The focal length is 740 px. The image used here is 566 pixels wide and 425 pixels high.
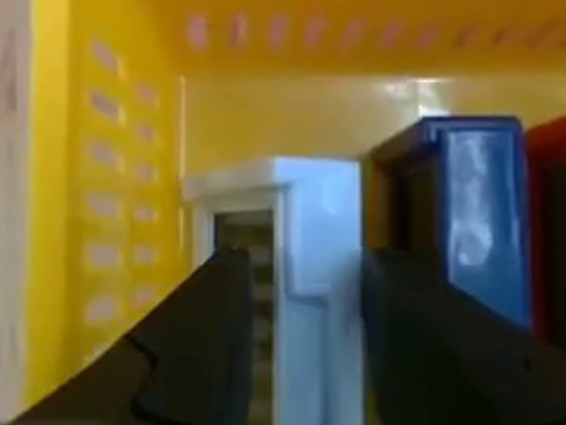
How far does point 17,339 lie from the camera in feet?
0.46

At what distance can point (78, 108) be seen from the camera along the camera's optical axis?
0.09m

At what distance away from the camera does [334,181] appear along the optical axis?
105 millimetres

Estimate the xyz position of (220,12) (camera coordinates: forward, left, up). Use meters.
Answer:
(0.124, 0.011, 0.034)

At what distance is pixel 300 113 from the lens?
147 millimetres

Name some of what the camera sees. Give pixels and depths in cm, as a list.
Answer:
- yellow tray (106,78): 10.2 cm

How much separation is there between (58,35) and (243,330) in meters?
0.04

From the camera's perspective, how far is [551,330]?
0.447 ft

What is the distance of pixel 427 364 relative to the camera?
0.08 meters

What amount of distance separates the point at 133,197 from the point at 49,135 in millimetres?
30

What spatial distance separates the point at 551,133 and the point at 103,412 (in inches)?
3.82

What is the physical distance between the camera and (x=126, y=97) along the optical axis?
113 millimetres

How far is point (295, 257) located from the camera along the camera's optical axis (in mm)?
103

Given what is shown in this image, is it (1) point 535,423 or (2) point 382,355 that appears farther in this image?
(2) point 382,355

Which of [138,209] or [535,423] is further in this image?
[138,209]

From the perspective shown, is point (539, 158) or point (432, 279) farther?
point (539, 158)

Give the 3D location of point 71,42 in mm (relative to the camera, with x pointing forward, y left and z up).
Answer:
(89, 26, 21)
